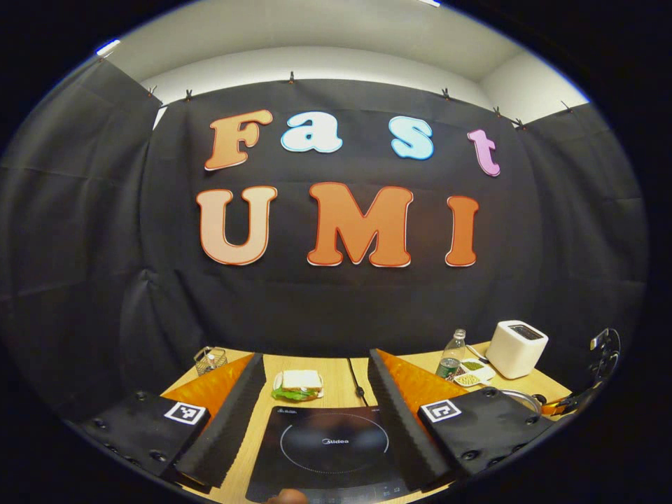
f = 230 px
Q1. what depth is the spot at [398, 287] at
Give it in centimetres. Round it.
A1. Its depth is about 72 centimetres.

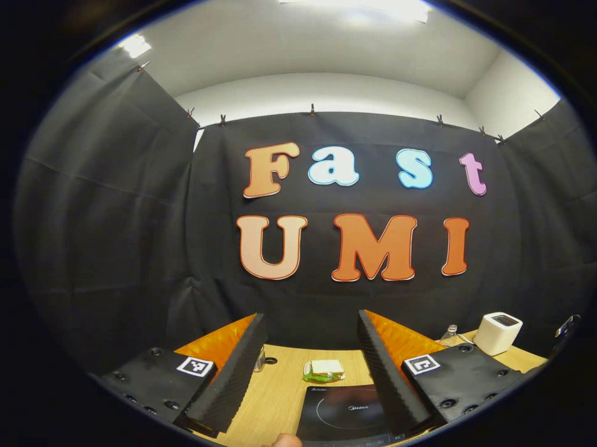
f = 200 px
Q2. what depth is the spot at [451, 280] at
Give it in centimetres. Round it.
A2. Its depth is about 62 centimetres.

